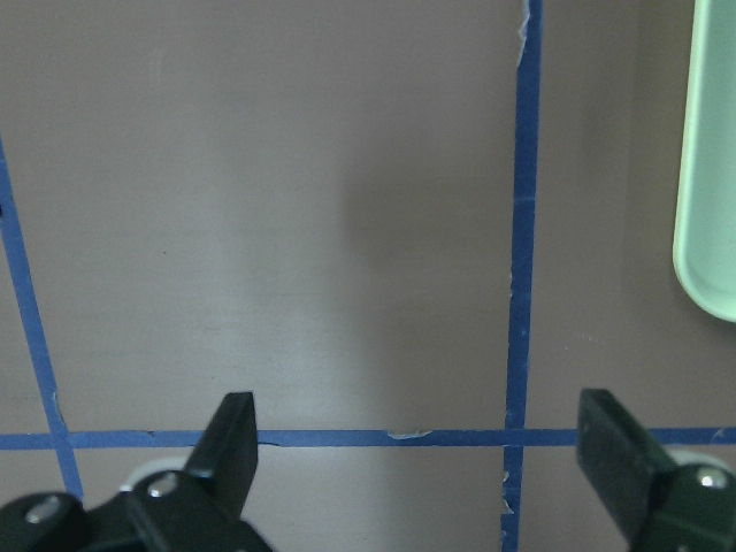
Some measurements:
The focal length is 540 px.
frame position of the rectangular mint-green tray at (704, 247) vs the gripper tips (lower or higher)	higher
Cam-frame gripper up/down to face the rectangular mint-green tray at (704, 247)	up
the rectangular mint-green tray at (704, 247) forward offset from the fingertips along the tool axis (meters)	0.086
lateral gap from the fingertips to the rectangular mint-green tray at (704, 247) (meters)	0.129 to the right
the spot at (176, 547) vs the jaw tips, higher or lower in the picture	lower
